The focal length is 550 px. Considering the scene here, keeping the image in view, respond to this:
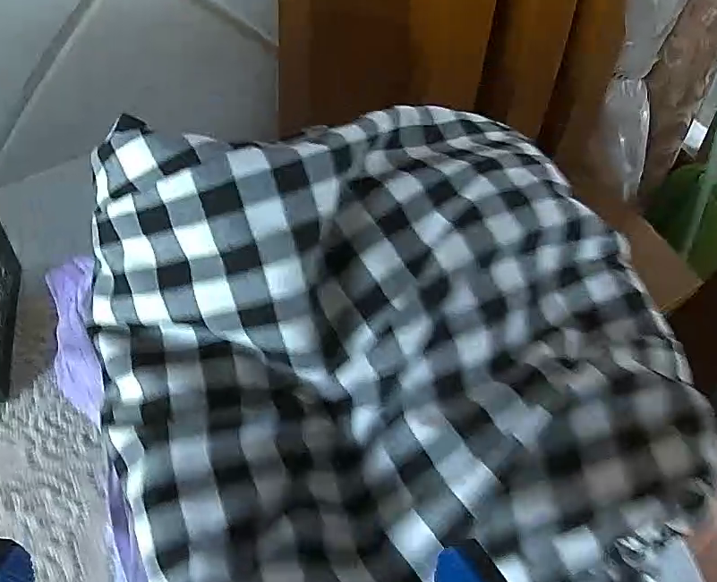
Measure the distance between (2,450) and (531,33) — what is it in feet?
1.89

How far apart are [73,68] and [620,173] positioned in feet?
2.62

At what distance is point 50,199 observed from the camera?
1.251 feet

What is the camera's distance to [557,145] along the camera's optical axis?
0.68 m

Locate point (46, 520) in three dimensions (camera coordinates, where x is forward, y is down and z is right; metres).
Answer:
(0.222, 0.112, -0.151)

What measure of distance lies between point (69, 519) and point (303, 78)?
1.256ft

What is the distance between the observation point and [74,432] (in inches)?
10.19

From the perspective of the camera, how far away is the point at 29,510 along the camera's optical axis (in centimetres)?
22.3

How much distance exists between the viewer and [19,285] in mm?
311

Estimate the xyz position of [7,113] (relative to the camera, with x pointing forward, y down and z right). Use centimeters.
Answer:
(37.9, -16.3, -28.1)

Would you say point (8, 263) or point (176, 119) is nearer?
point (8, 263)

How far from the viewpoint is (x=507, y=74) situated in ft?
1.79

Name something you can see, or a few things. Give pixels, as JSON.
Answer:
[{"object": "purple garment", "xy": [81, 339]}, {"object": "black-and-white checked garment", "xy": [367, 375]}]

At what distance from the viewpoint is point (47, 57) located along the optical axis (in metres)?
0.37

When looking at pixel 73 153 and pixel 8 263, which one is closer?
pixel 8 263

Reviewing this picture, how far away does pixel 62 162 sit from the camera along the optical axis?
0.45m

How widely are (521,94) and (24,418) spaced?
56.0 cm
